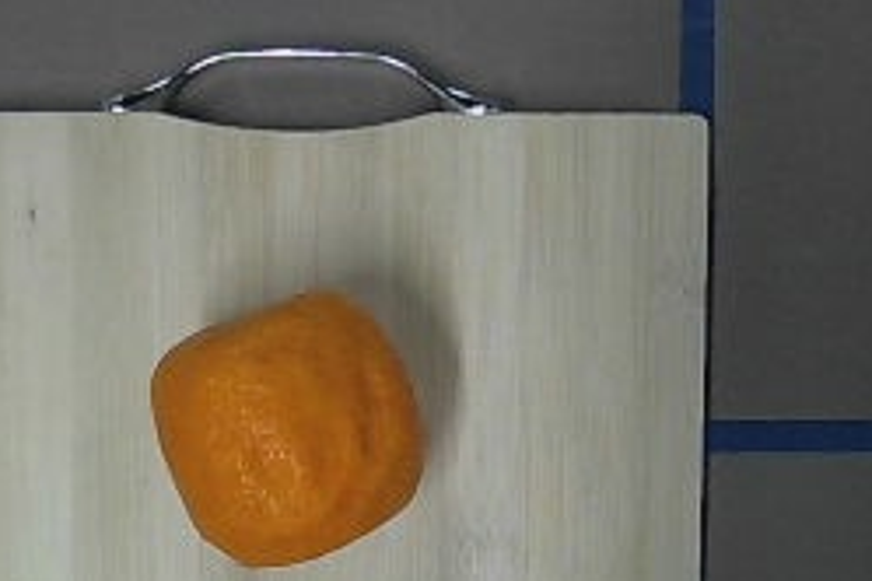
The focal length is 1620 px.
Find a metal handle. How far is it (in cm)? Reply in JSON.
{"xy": [155, 96], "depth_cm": 47.8}
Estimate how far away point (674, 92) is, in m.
0.47
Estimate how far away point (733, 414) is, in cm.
48.2
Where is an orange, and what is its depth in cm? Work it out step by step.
Location: (285, 418)
Opposite edges: (174, 474), (411, 389)
Size in pixels = √((411 - 174)² + (474 - 389)²) = 252 px
Actual size ≈ 6.8 cm
Distance = focal length × actual size / size in pixels = 1620 × 6.8 / 252 = 43.7 cm
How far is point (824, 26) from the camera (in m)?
0.47
